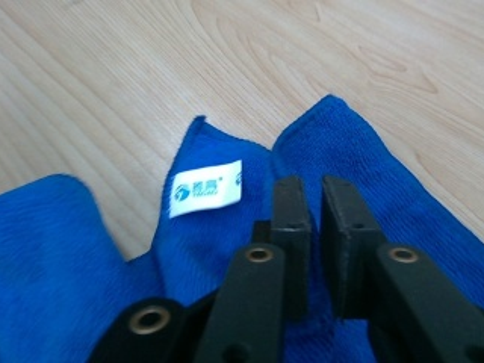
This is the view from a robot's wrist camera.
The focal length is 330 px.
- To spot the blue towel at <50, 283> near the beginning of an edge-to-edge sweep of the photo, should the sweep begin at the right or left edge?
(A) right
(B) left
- B
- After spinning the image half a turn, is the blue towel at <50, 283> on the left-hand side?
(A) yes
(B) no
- B
